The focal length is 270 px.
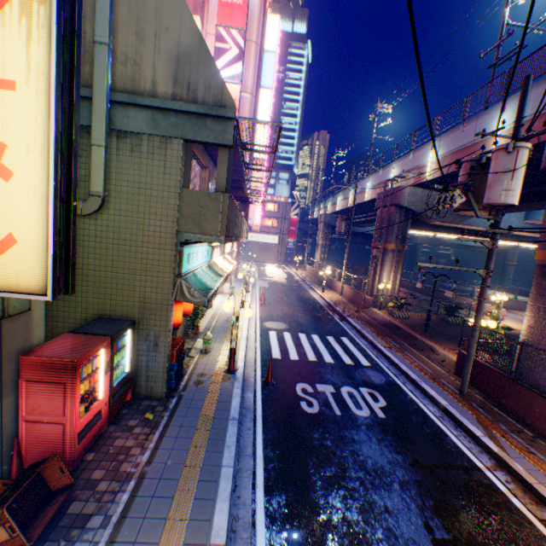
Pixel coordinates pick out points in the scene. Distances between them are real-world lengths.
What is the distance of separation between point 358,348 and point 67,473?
445 inches

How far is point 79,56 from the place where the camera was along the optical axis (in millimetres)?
2908

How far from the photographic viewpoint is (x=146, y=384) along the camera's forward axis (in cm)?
713

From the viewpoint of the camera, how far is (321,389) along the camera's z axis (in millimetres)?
8906

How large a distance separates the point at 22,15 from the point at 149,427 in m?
6.86

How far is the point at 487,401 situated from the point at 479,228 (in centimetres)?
1614

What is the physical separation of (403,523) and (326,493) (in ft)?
4.40

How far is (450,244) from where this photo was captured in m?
44.4

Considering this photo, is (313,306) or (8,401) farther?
(313,306)

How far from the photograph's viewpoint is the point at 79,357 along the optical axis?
4672 millimetres

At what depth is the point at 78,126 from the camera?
299cm

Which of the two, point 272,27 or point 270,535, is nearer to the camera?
point 270,535

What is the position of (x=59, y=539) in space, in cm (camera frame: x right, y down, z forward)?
(-298, 372, 380)

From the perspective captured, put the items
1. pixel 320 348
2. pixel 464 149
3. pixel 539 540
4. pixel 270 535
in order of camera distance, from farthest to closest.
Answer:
pixel 464 149 → pixel 320 348 → pixel 539 540 → pixel 270 535

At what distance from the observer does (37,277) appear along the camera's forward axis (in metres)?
2.86

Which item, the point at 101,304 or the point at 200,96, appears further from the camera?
the point at 101,304

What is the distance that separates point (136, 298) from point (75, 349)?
2054 mm

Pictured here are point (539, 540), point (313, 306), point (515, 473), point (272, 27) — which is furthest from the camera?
point (272, 27)

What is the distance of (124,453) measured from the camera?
5348 mm

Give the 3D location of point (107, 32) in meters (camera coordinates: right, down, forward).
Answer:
(-3.53, -5.13, 5.83)

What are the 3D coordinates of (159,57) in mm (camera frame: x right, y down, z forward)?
(-2576, -4873, 6176)

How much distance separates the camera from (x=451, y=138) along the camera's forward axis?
51.4 feet

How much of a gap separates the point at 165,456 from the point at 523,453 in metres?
8.30
